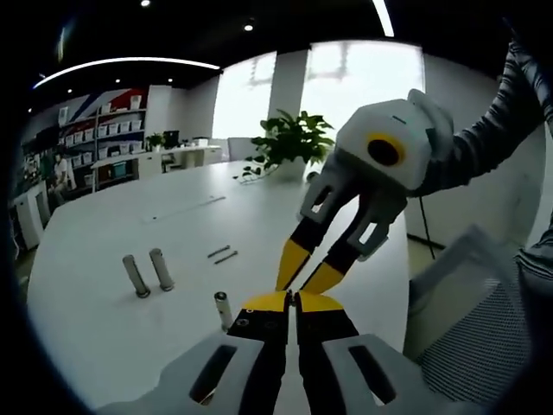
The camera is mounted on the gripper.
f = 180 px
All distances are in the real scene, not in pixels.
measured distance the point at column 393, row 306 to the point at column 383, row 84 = 113 inches
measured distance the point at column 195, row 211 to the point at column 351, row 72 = 116 inches
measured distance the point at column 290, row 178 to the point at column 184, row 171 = 26 inches
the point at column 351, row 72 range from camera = 82 inches
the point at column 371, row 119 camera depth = 4 inches
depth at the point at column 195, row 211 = 19 inches
